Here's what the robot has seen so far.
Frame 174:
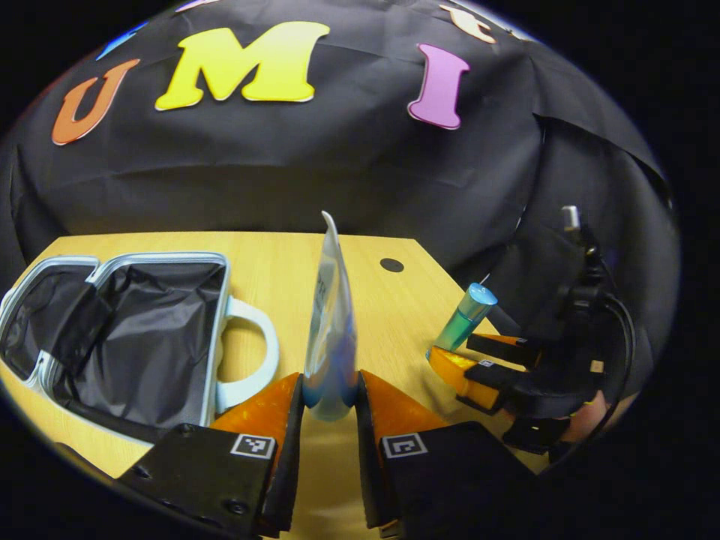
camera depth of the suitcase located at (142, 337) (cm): 20.1
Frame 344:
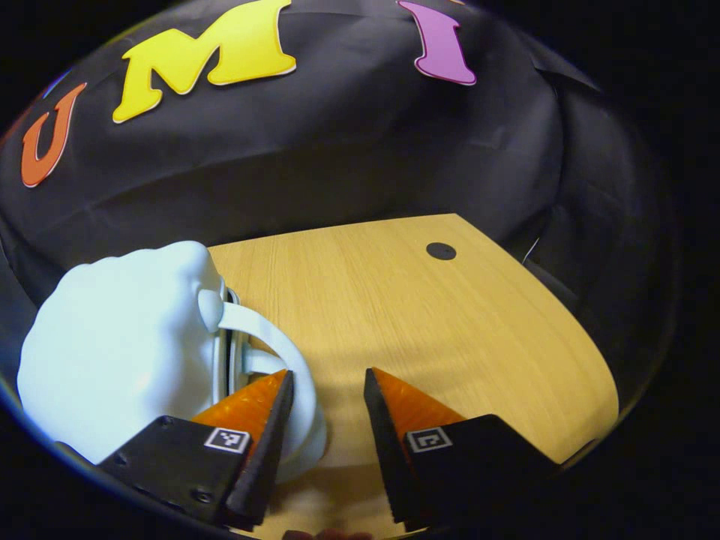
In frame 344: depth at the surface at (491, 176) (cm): 44.1
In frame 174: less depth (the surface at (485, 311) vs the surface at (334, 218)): surface at (485, 311)
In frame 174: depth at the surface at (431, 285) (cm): 48.1
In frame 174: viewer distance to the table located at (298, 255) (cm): 47.4
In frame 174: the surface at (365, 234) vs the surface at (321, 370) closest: surface at (321, 370)
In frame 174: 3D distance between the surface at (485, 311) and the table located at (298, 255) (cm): 36.8
